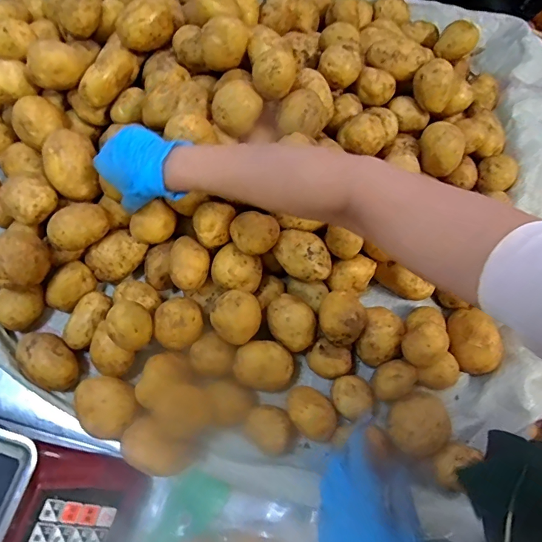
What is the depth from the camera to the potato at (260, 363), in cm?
53.0
